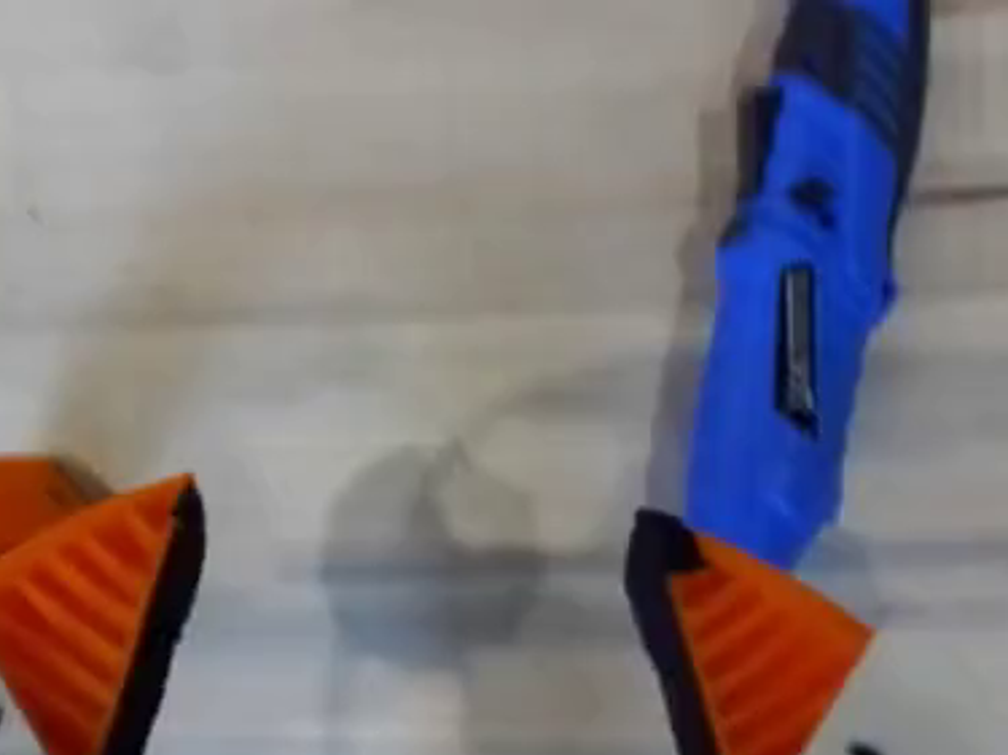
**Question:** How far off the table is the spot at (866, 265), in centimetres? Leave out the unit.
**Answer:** 3.8

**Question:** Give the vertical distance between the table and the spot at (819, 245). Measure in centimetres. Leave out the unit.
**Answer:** 4.1

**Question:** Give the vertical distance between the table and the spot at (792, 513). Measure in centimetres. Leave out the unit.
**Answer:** 4.3

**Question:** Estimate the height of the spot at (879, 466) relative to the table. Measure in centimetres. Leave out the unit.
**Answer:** 0.0

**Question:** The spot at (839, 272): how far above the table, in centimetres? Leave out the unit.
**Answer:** 4.0

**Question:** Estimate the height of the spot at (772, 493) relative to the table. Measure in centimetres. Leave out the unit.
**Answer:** 4.4

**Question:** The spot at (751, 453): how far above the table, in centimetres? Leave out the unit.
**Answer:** 4.2

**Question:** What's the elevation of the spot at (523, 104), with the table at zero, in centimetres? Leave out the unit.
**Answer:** 0.0

